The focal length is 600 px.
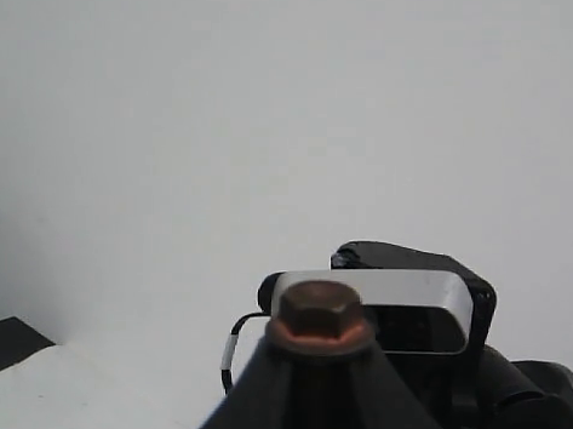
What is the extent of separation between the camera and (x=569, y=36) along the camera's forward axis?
573 millimetres

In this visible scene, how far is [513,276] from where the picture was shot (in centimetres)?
63.1

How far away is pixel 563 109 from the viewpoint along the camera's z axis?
587 millimetres

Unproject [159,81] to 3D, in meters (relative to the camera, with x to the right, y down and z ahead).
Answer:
(-0.149, -0.156, 0.707)

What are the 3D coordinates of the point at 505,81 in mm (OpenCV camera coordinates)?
(221, -134, 596)

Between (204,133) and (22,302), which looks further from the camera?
(22,302)

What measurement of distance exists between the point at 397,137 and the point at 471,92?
87mm

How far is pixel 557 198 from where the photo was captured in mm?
604

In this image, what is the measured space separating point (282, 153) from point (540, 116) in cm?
27.4

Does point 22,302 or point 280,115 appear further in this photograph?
point 22,302

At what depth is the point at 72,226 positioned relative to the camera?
2.580 feet

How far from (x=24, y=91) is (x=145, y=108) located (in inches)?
6.52

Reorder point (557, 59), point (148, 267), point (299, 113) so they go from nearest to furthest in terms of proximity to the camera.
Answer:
point (557, 59) → point (299, 113) → point (148, 267)

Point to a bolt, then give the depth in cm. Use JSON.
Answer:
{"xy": [319, 309], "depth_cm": 10.3}

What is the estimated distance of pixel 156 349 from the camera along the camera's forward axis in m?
0.789

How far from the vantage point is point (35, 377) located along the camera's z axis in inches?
28.80

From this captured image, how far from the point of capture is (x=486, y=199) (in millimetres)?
623

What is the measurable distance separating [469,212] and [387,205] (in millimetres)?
88
